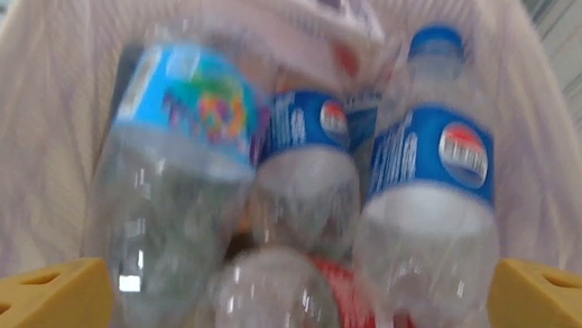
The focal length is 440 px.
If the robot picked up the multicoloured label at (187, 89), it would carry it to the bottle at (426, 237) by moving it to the right in the frame.
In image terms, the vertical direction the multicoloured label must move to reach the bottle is down.
